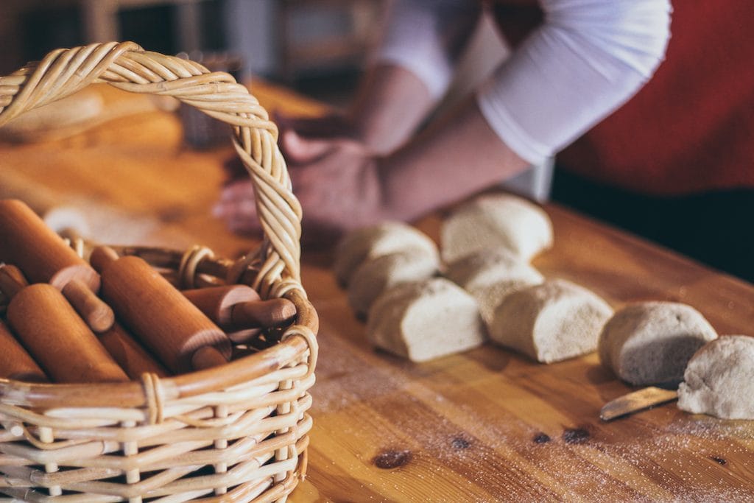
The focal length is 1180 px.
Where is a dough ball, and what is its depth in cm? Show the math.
Position in the image: (551, 320)
Opposite edges: (491, 326), (611, 314)
Span in pixels = √((611 − 491)² + (326 − 314)²) = 121 px
Actual span ≈ 12.6 cm
Distance from the camera = focal length × actual span ÷ span in pixels = 1180 × 12.6 ÷ 121 = 122.9 cm
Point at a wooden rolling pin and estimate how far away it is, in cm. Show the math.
Position in the image: (159, 313)
Opposite edges: (93, 252), (215, 364)
Span in pixels = √((215 − 93)² + (364 − 252)²) = 166 px
Actual span ≈ 14.2 cm
Distance from the camera = focal length × actual span ÷ span in pixels = 1180 × 14.2 ÷ 166 = 100.9 cm
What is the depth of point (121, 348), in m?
1.000
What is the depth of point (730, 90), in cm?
136.2
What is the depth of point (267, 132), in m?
1.015
